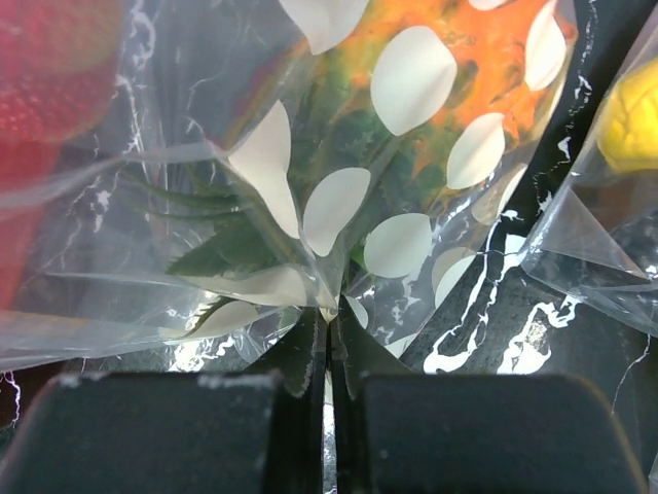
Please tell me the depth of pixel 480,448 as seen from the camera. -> 3.0 centimetres
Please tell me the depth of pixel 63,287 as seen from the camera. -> 24.4 centimetres
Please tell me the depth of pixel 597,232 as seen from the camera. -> 15.6 centimetres
